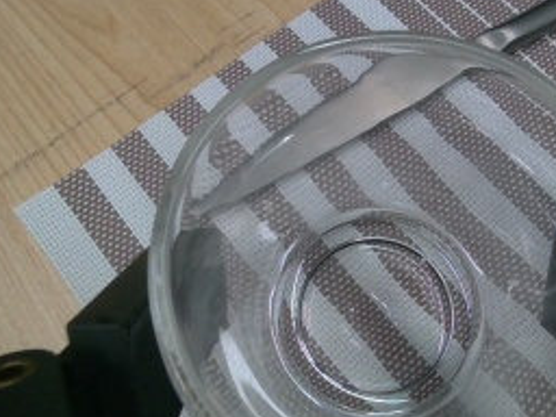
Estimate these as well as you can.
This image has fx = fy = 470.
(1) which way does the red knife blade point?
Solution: Blade's silver, not red; points lower left.
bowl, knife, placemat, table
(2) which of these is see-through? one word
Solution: bowl
(3) Is it the spot at pixel (294, 378) or the spot at pixel (3, 300) that's closer to the camera?
Solution: the spot at pixel (294, 378)
(4) Which of these two is further from the camera: the spot at pixel (431, 392), the spot at pixel (33, 268)?
Solution: the spot at pixel (33, 268)
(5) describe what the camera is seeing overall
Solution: A clear glass bowl fills much of the view, with a silver knife seen through it. They're over a striped brown and pale grey placemat on a light wood surface. Dark gripper parts show at the lower left.
